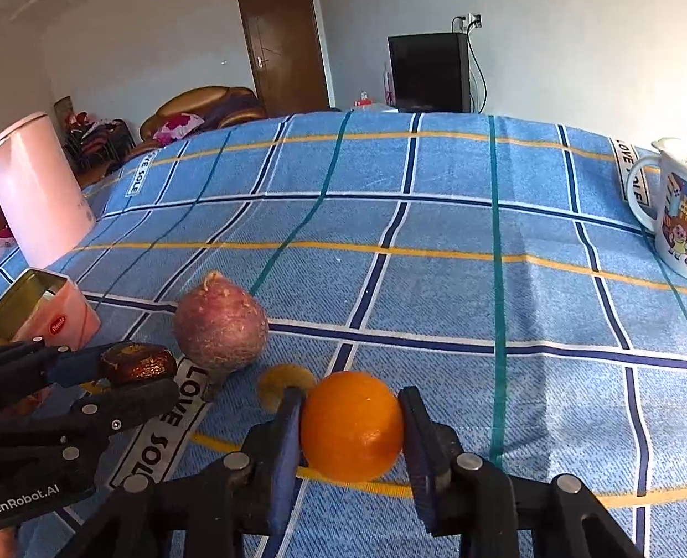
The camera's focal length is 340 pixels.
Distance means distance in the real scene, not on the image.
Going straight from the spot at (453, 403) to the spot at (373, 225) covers 162 mm.
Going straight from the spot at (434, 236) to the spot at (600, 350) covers 139 mm.
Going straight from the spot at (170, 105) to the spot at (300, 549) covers 4111 mm.
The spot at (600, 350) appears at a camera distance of 139 mm.
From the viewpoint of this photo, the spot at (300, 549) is 97 mm away.
